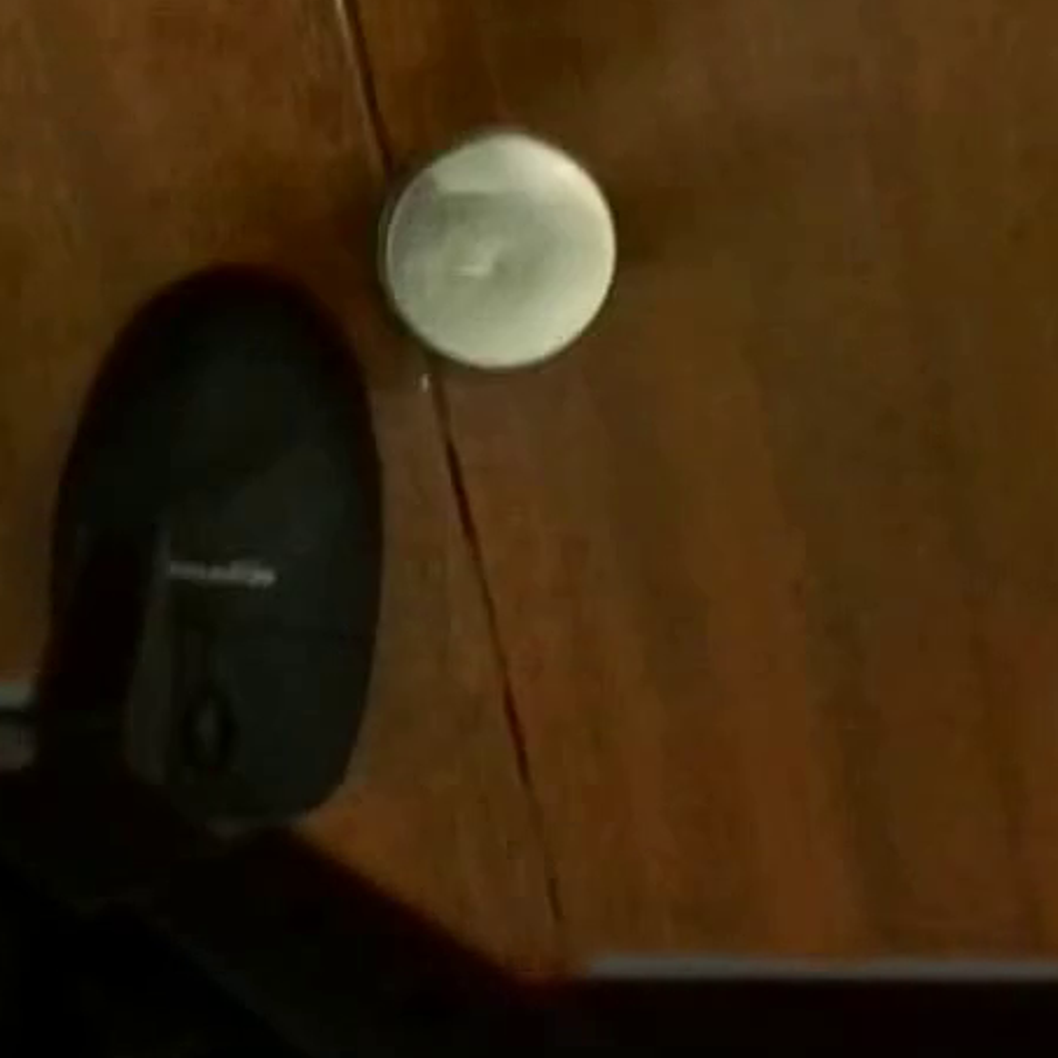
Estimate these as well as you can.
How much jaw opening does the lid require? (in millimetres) About 43 mm across.
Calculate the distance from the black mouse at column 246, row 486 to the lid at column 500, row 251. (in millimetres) 63 mm or so.
